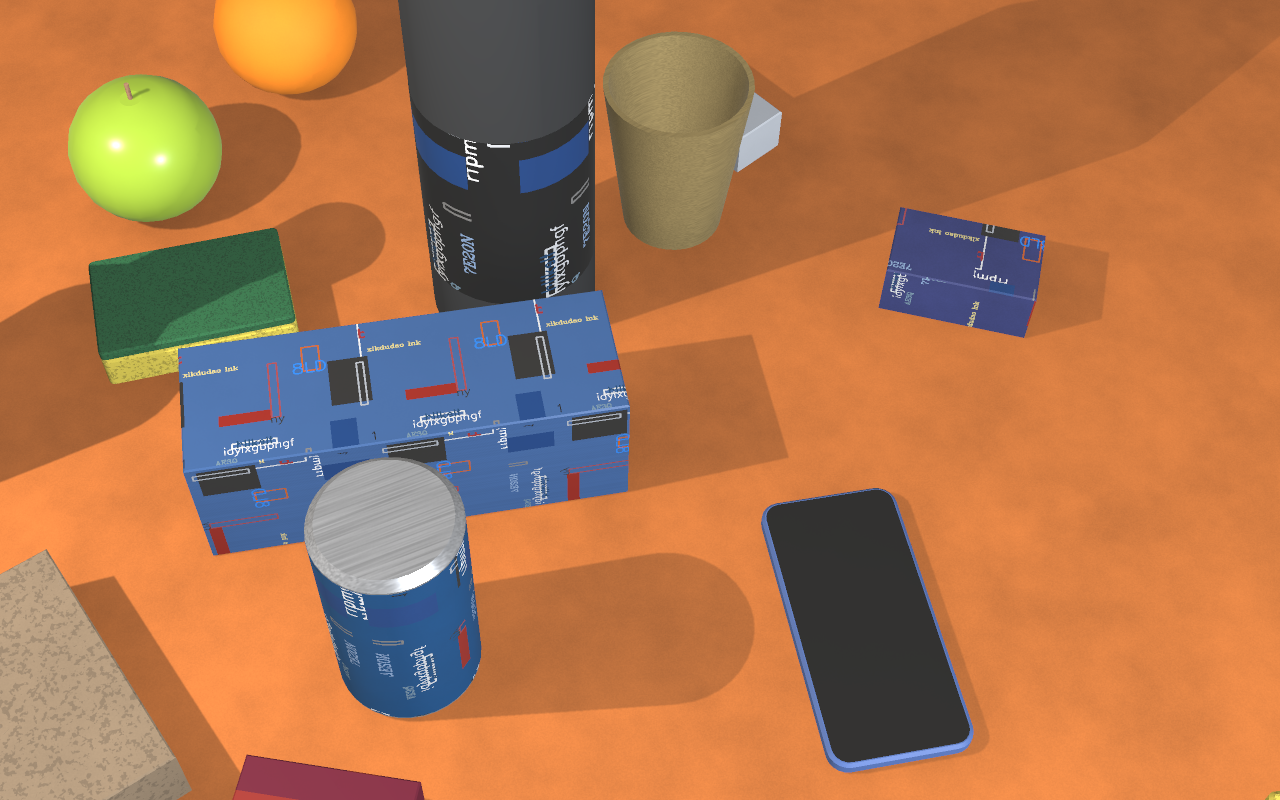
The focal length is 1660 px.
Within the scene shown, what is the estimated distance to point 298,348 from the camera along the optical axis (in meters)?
0.79

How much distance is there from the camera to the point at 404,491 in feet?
2.24

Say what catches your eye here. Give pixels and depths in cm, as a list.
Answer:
- sponge (188, 301): 86.3 cm
- box (408, 396): 77.2 cm

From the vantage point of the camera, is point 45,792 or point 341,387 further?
point 341,387

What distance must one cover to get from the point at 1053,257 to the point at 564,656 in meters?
0.37

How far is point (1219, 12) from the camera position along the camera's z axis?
105.5 cm

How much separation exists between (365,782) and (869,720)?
22.7cm

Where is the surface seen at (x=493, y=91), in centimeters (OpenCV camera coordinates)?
(-6.5, -13.6, 73.1)

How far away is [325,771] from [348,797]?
0.02 m

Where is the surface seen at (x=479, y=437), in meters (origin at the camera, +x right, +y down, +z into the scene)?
(-0.074, 0.017, 0.768)

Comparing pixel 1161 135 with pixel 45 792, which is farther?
pixel 1161 135

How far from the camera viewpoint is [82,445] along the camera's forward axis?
84.1cm

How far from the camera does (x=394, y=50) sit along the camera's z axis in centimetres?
101.8

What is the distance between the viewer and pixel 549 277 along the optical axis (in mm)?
841

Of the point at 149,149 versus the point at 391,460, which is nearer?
the point at 391,460

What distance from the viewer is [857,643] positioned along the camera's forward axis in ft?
2.54

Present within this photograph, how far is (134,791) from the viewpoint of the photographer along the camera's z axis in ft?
2.31

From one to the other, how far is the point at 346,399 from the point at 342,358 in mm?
24
